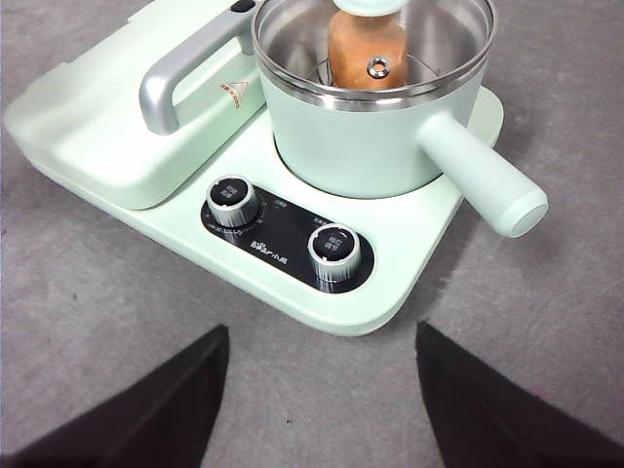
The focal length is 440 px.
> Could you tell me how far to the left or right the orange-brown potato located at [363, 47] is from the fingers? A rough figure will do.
right 3 centimeters
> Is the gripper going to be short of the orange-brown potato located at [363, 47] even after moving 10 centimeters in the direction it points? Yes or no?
yes
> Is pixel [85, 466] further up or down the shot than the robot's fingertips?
down
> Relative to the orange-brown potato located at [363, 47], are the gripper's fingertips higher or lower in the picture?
lower
